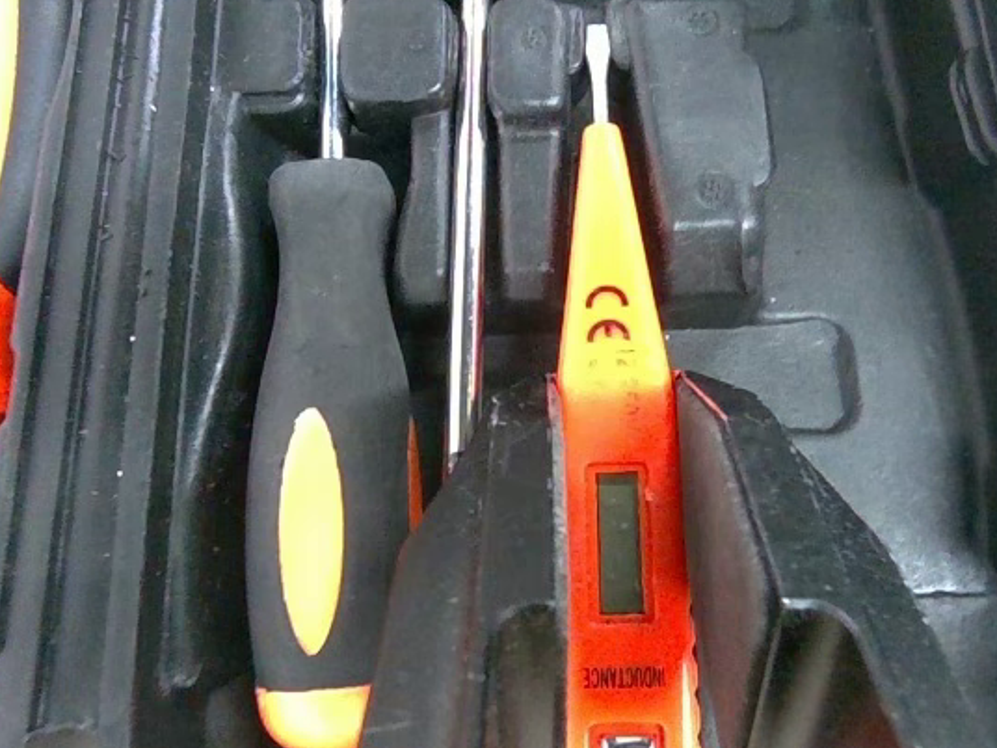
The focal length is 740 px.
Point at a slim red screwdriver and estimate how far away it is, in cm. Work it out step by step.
Pixel: (609, 473)
Edge pixels: (559, 406), (674, 404)
Size in the image = √((674 − 559)² + (406 − 404)²) = 115 px
True size ≈ 1.5 cm
Depth = focal length × true size / size in the image = 740 × 1.5 / 115 = 9.7 cm
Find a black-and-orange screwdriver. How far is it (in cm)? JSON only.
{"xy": [324, 525], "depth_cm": 9.5}
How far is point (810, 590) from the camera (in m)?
0.060
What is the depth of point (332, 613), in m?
0.093
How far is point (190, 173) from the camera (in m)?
0.107
